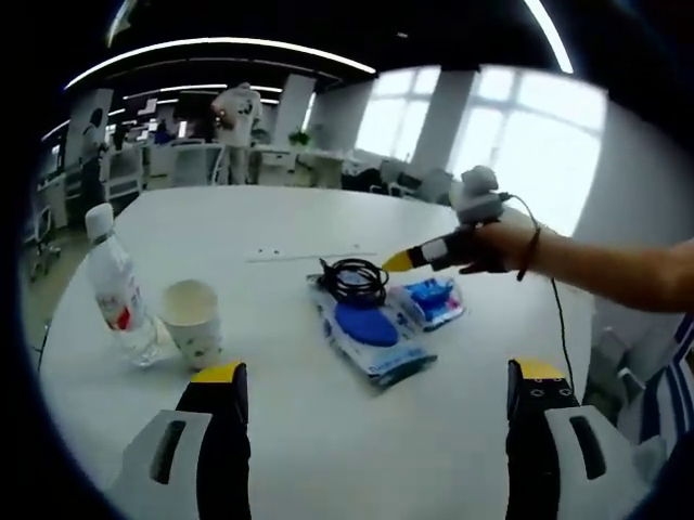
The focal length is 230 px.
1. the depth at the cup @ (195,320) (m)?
I'd estimate 0.153 m.
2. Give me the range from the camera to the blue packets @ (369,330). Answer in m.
Estimated at 0.300 m.
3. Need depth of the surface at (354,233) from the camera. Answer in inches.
Approximately 24.4 in.
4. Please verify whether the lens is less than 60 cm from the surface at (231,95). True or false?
false
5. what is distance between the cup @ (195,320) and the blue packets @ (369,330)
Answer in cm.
21.4 cm or so.
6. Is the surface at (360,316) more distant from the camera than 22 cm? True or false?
true
